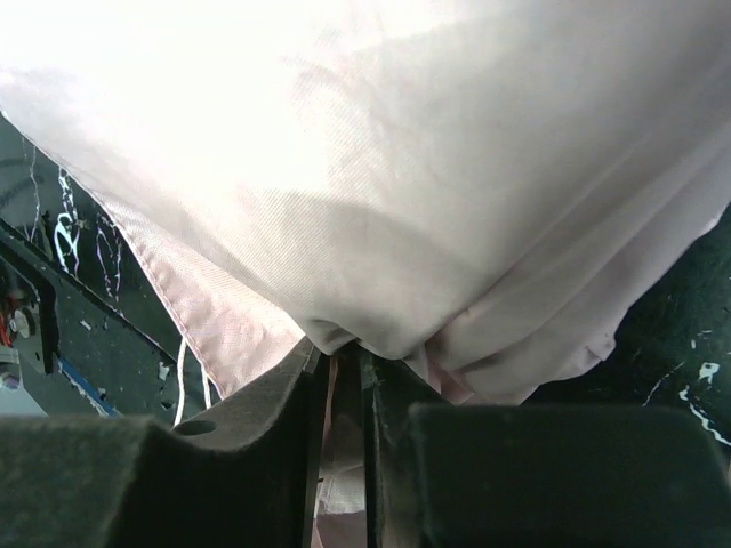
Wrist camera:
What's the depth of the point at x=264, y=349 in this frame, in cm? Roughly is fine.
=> 17 centimetres
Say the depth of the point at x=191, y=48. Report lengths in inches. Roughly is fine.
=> 5 inches
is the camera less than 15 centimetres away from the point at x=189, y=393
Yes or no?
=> no
